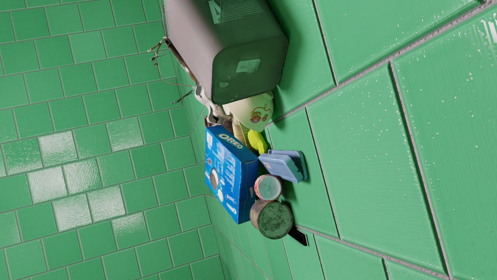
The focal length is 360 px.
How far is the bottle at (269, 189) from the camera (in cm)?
86.6
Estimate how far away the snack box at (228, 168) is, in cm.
101.2
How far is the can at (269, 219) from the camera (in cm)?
87.7
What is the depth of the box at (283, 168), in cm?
79.8
